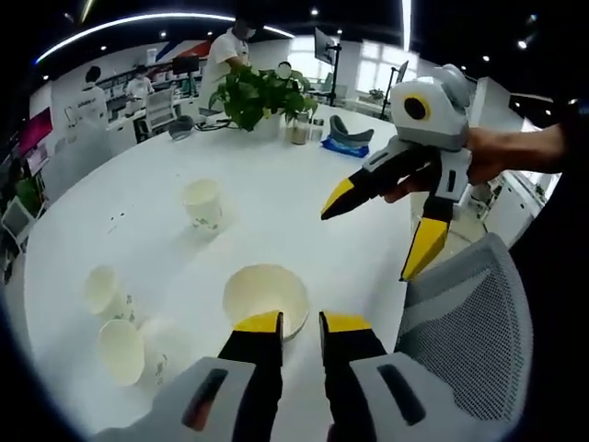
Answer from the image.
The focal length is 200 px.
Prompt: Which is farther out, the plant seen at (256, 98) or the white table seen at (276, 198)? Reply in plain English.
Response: Of the pair the plant seen at (256, 98) and the white table seen at (276, 198), the one farther out is the plant.

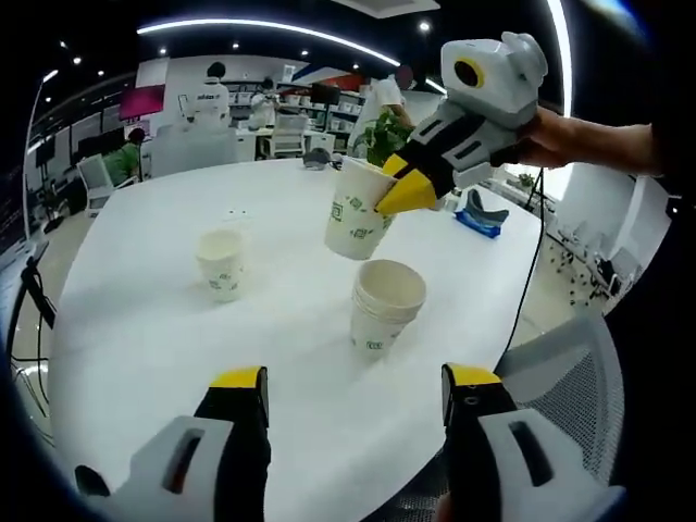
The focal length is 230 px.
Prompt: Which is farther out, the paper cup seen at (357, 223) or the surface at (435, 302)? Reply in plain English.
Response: Of the pair the paper cup seen at (357, 223) and the surface at (435, 302), the one farther out is the surface at (435, 302).

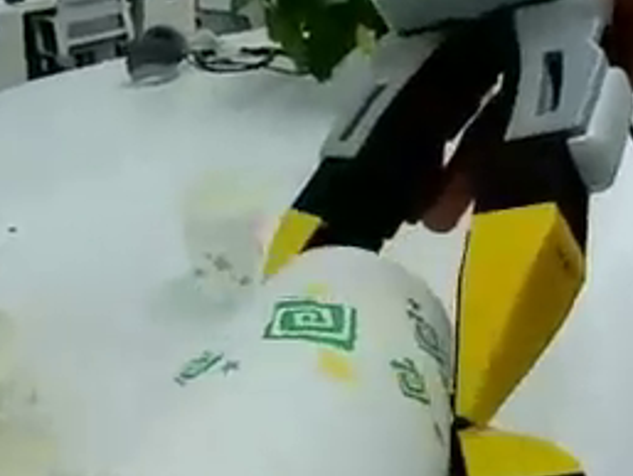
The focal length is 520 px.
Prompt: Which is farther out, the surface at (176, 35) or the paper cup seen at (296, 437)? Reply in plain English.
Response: Of the pair the surface at (176, 35) and the paper cup seen at (296, 437), the one farther out is the surface at (176, 35).

